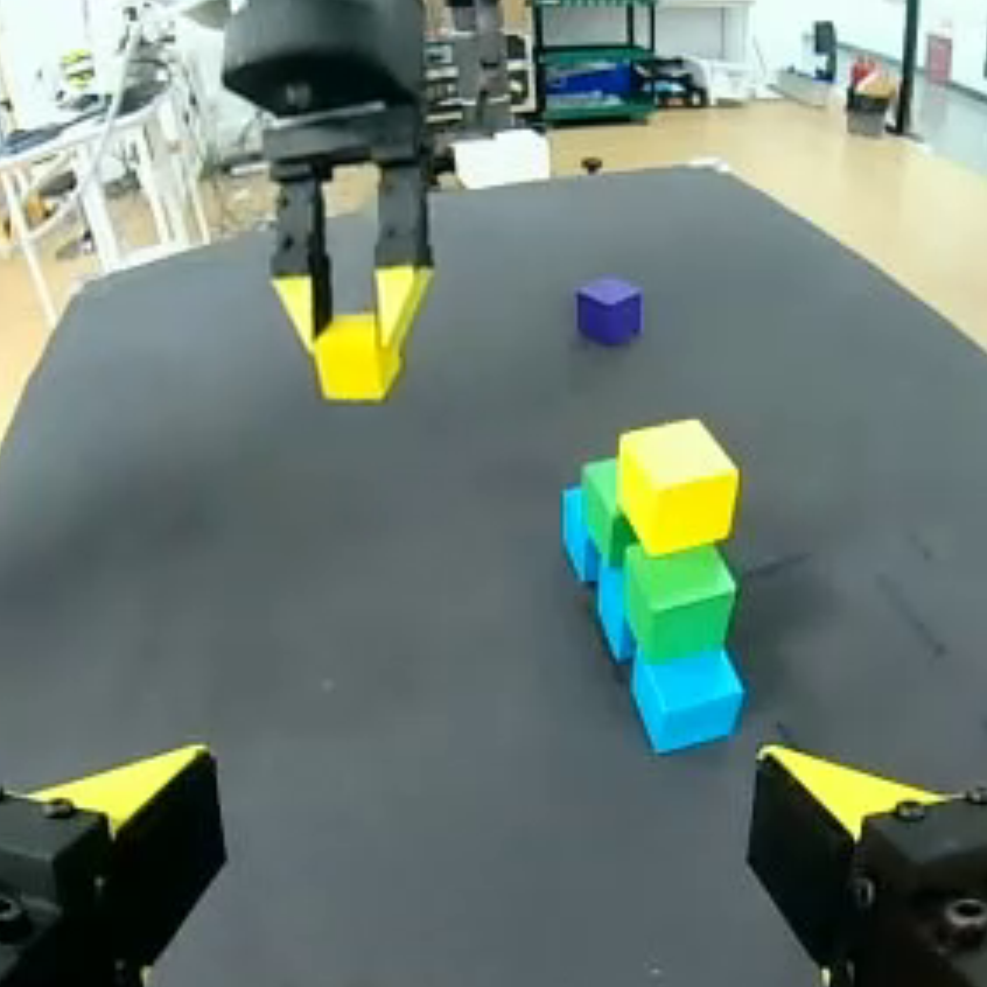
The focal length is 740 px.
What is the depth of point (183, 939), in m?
0.20
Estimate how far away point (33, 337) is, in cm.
224.0
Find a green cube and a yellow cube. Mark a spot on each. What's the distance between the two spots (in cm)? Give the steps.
Green cube: at (680, 596), depth ≈ 22.9 cm
Yellow cube: at (680, 481), depth ≈ 22.4 cm
Offset in the image plane ≈ 3.6 cm
Depth offset = 22.9 − 22.4 = 0.5 cm
Distance = √(offset in the image plane² + depth offset²) = √(3.6² + 0.5²) = 3.6 cm
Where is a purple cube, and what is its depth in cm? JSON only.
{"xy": [610, 306], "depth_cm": 43.7}
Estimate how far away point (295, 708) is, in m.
0.27
